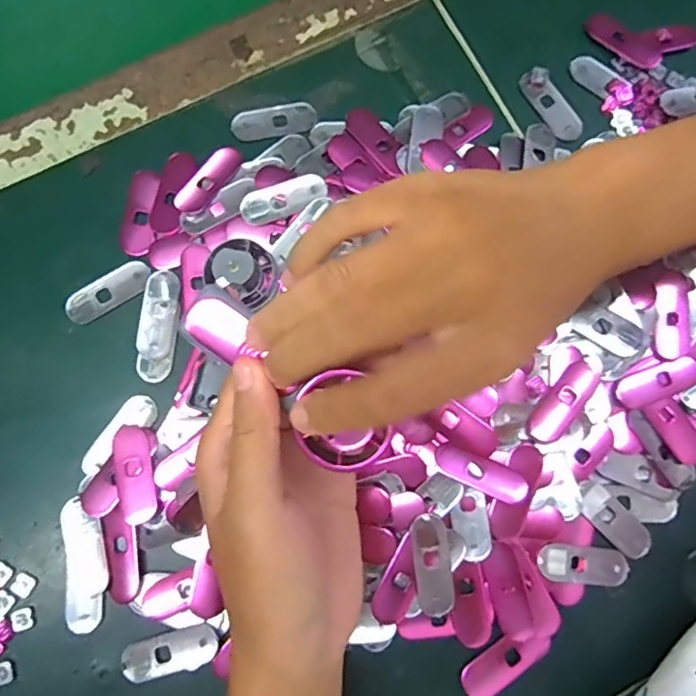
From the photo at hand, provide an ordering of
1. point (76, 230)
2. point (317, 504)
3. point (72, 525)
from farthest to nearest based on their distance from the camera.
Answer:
point (76, 230), point (72, 525), point (317, 504)

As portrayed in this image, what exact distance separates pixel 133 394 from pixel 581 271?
0.233 m

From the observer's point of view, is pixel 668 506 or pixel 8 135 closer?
pixel 668 506

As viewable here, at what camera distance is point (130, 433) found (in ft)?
1.013

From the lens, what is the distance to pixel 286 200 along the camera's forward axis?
0.325 metres

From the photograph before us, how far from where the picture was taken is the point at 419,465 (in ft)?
0.995

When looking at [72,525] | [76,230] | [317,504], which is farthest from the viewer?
[76,230]

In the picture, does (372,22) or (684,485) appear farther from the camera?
(372,22)

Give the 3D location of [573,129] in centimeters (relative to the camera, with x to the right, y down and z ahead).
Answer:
(13.6, -13.2, 34.7)

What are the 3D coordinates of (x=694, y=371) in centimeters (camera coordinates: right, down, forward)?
(18.9, 1.3, 31.4)

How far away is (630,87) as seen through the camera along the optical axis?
0.350 meters

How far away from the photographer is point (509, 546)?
0.299m

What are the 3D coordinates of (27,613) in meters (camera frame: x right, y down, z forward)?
(-0.162, 0.134, 0.291)

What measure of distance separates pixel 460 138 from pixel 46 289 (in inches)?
9.98

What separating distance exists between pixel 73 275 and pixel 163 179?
0.244ft

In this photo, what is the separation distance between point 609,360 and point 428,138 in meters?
0.162

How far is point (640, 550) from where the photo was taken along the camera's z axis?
0.305 meters

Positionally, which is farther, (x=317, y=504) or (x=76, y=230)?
(x=76, y=230)

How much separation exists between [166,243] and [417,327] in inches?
7.88

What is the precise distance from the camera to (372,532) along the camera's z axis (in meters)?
0.297

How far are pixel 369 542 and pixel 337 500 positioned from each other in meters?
0.059

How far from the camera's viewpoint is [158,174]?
33.6 cm

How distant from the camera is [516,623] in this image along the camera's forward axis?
295mm
